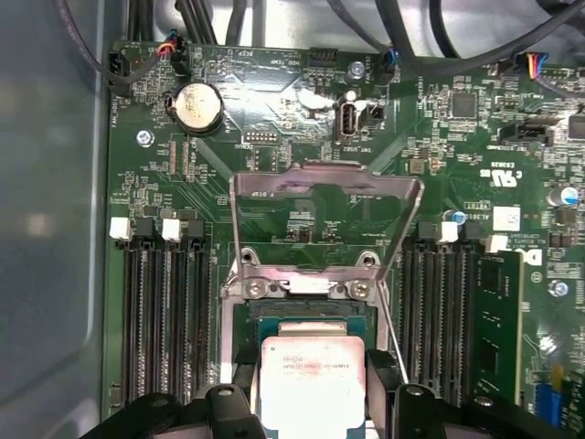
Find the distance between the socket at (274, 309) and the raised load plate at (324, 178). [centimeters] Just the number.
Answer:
6
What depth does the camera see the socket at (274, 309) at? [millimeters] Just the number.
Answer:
156
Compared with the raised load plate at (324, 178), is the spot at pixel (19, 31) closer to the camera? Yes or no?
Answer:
Yes
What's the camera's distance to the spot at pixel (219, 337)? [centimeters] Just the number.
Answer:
16
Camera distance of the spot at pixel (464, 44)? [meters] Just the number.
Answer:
0.18
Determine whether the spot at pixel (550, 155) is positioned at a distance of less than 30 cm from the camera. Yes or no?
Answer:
Yes
